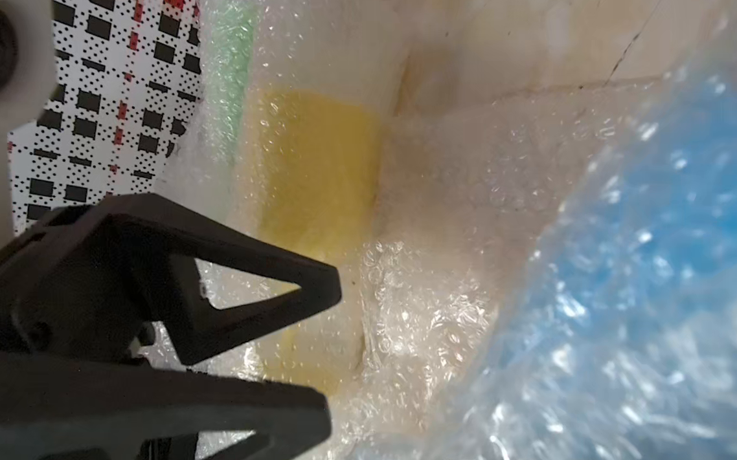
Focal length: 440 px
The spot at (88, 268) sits fifteen centimetres from the camera.
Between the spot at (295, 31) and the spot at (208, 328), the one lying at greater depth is the spot at (295, 31).
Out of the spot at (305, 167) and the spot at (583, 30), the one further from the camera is the spot at (305, 167).
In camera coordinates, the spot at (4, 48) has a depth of eleven centimetres.
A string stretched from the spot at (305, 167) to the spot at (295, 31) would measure seven centimetres.
